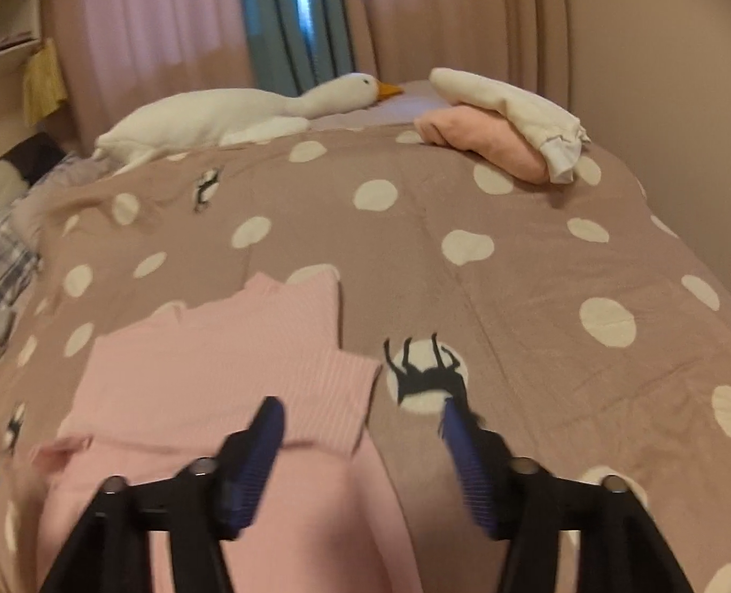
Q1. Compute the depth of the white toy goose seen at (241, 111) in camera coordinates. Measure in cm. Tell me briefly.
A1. It's 67.7 cm away.

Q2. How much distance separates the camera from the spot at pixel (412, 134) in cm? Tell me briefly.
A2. 58.5 cm, roughly.

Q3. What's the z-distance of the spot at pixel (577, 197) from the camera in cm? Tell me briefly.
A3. I'd estimate 45.2 cm.

